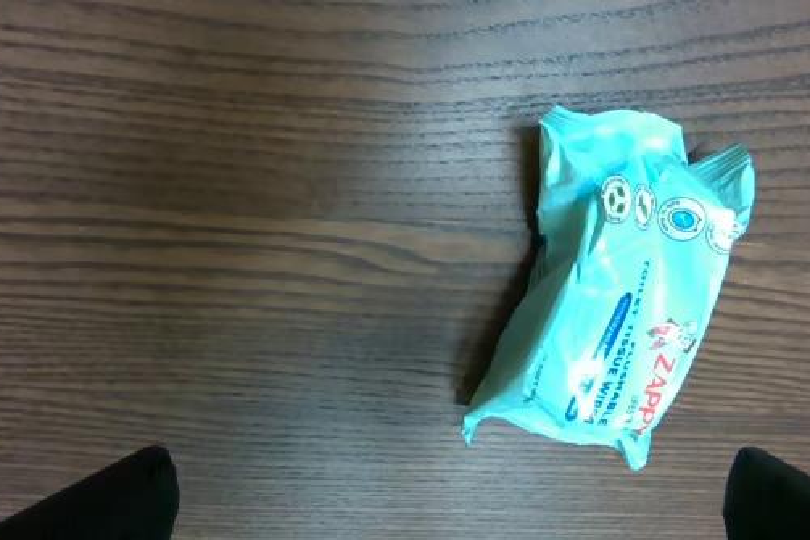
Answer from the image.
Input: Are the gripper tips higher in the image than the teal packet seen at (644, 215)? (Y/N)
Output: N
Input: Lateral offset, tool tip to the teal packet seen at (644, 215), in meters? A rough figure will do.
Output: 0.06 m to the right
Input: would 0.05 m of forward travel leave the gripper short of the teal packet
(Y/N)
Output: Y
